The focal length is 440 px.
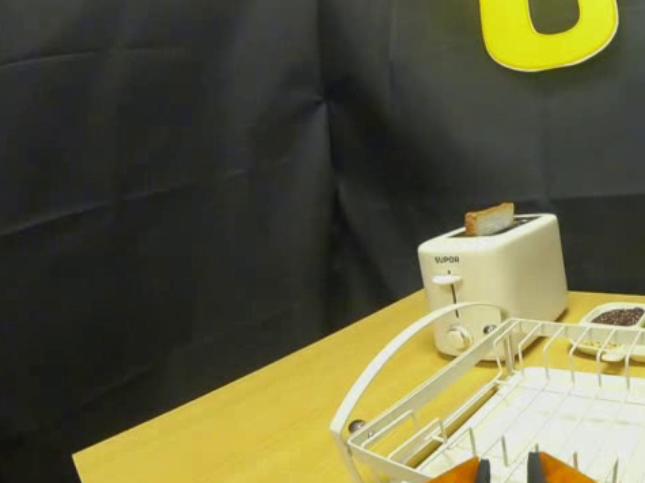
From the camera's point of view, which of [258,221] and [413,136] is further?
[258,221]

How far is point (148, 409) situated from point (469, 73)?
0.997 metres

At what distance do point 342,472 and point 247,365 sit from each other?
0.660m

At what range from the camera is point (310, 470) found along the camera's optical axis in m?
0.342

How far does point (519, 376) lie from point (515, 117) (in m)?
0.538

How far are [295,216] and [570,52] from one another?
0.686 m

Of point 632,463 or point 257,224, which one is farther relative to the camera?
point 257,224

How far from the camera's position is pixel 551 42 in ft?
2.090

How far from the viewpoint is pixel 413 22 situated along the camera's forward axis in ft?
2.789

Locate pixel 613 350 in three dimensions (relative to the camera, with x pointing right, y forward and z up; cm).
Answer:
(30.0, 38.3, -13.4)

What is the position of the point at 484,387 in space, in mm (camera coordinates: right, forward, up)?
(150, 391, -164)

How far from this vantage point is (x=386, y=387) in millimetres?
461

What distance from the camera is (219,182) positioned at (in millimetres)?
944

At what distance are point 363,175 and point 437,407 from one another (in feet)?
2.352

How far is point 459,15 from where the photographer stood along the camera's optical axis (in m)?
0.769

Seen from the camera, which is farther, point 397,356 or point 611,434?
point 397,356

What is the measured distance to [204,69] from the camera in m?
0.919

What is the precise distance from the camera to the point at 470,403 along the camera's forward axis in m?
0.372

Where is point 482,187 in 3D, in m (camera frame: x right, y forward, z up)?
(0.289, 0.779, 0.117)

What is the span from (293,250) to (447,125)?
17.88 inches

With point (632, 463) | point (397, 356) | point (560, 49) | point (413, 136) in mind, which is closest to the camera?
point (632, 463)

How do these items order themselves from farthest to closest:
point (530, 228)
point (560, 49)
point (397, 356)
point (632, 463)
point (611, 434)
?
point (560, 49), point (397, 356), point (530, 228), point (611, 434), point (632, 463)

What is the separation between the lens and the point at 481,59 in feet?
2.438
